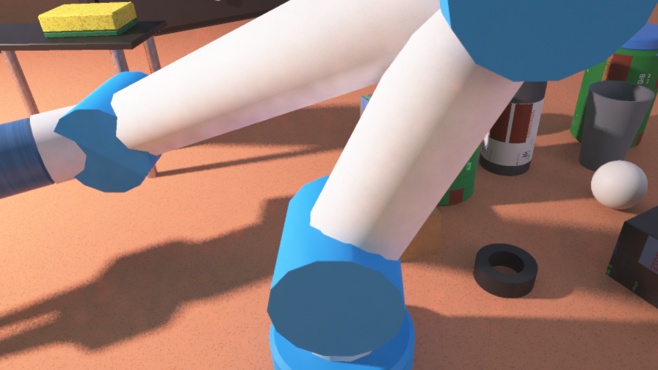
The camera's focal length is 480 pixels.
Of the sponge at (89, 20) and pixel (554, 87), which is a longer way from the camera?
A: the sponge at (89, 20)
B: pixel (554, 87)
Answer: B
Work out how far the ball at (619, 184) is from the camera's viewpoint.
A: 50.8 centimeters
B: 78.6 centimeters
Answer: A
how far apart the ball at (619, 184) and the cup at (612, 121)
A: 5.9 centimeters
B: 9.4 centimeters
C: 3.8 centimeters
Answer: B
